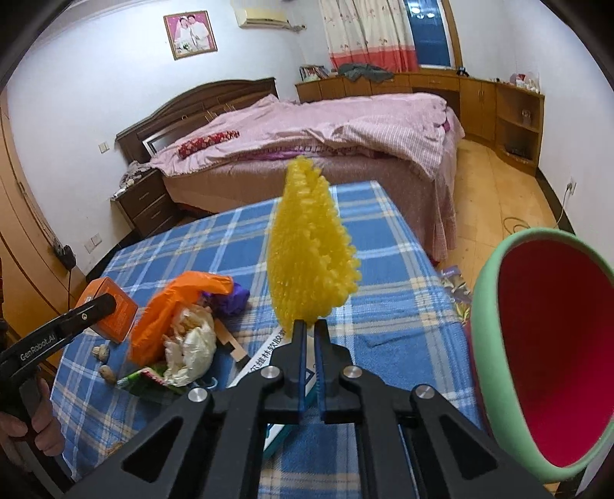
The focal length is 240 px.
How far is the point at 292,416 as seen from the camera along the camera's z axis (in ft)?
0.211

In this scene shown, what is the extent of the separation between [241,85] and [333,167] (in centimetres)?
236.9

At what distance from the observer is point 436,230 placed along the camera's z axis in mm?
651

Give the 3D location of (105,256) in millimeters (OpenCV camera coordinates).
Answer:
(-1804, -90, 1523)

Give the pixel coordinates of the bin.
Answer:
(545, 346)

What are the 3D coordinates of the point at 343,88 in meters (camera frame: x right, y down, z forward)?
(0.480, -2.388, 2.466)

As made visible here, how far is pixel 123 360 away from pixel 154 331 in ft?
0.412

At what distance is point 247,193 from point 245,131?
774 mm

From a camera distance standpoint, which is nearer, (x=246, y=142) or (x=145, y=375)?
(x=145, y=375)

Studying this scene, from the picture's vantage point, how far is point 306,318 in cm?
11.5

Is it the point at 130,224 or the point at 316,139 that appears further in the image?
the point at 130,224

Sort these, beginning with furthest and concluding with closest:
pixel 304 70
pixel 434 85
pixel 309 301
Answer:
pixel 304 70
pixel 434 85
pixel 309 301

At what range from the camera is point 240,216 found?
356mm

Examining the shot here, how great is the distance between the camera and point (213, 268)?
0.275 metres

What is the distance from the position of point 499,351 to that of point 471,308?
46 millimetres

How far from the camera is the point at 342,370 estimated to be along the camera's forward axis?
0.255ft

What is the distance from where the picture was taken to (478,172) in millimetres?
1417

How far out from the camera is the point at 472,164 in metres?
1.526

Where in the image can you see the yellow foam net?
(311, 253)
